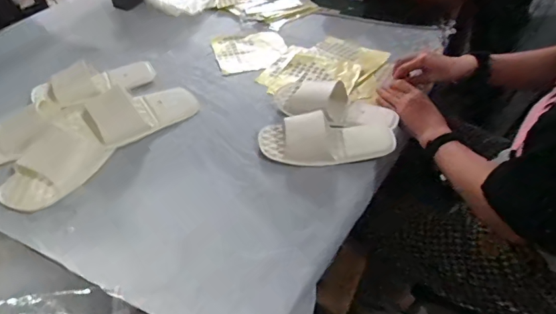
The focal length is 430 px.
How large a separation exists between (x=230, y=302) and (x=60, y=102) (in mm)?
505

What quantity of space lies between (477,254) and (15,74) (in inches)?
40.99

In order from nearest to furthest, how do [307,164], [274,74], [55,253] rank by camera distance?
1. [55,253]
2. [307,164]
3. [274,74]

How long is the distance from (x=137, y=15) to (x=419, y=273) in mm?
826

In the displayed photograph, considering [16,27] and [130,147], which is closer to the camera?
[130,147]

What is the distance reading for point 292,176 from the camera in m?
0.683

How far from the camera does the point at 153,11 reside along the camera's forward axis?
1008 millimetres

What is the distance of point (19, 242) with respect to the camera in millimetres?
618

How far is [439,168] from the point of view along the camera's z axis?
70.5 centimetres

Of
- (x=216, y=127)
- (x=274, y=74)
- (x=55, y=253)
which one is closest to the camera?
(x=55, y=253)

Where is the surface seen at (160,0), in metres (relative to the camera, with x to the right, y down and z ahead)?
(-0.270, -0.359, 0.999)

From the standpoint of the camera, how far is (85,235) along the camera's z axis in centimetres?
64.0

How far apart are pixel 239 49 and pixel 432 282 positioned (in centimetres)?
61.7

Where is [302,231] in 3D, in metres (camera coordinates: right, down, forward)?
(0.036, 0.110, 0.632)

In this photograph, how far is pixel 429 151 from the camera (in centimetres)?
71.4

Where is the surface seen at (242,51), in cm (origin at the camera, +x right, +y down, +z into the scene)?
(-7.8, -23.3, 95.8)

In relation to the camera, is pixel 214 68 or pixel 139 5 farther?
pixel 139 5

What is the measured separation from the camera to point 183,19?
101.3 centimetres

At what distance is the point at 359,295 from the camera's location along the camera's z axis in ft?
2.715

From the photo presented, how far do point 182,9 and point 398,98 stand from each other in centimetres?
54.5

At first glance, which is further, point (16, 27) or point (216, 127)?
point (16, 27)

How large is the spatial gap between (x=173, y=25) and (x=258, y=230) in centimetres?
59.9

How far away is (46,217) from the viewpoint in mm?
640
